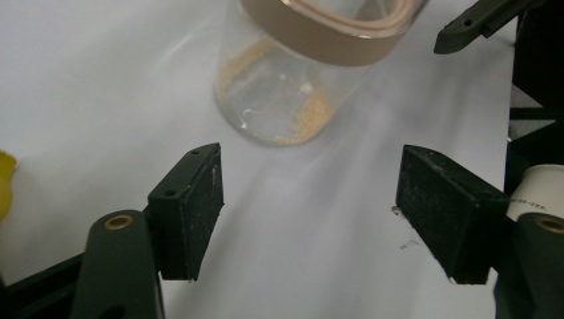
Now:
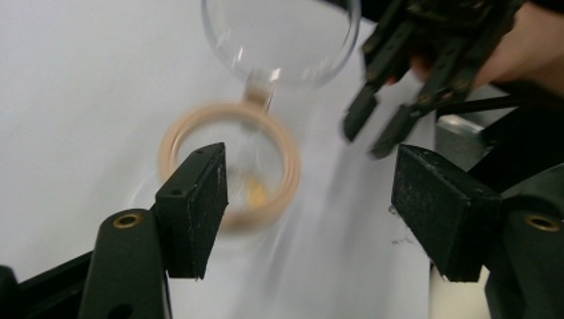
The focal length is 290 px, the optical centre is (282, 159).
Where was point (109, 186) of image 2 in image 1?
[152, 28]
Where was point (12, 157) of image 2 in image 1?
out of view
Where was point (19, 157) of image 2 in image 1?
out of view
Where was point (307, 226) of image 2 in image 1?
[371, 127]
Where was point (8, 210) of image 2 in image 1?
[32, 19]
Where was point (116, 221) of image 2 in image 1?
on the gripper
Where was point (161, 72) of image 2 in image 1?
out of view
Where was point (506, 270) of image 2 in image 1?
on the gripper
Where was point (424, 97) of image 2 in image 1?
moved
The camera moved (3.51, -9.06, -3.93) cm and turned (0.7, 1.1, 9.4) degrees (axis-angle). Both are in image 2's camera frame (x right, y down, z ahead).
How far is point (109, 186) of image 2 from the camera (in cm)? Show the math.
Match in image 1: (152, 28)
Lens distortion: small
Without the rotation = (152, 28) rotated by (-0.7, -1.1, -9.4) degrees = (126, 54)
Parallax in y = 54 − 186 = -132 px
Pixels from centre = 54 − 159 = -105 px
Depth = (focal length × move down − pixels from centre × move ahead) ÷ parallax = (290 × (-9.06) − (-105) × (-3.93)) ÷ (-132) = (-2627.4 − 412.65) ÷ (-132) = -3040.05 ÷ (-132) = 23.0 cm
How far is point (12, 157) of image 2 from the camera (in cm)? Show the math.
Match in image 1: out of view, so can't triangulate
Depth by eye ≈ 22.0 cm
